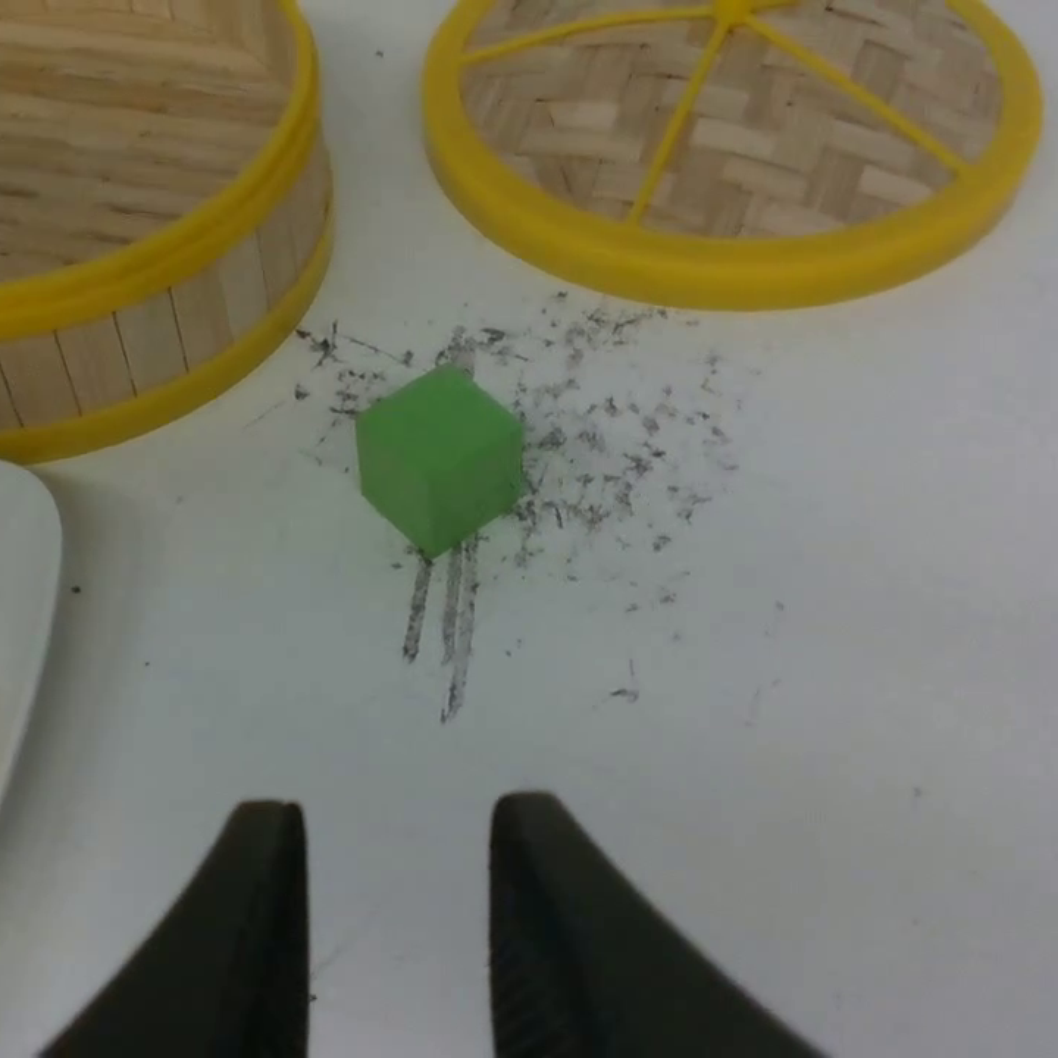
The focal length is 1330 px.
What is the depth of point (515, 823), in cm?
11.0
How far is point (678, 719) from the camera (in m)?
0.346
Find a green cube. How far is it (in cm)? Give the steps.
Pixel: (437, 435)
Edge pixels: (372, 504), (508, 411)
Size in the image = √((508 − 372)² + (504 − 411)²) = 165 px
True size ≈ 4.9 cm
Depth = focal length × true size ÷ size in the image = 1330 × 4.9 ÷ 165 = 39.5 cm
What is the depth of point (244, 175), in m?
0.392
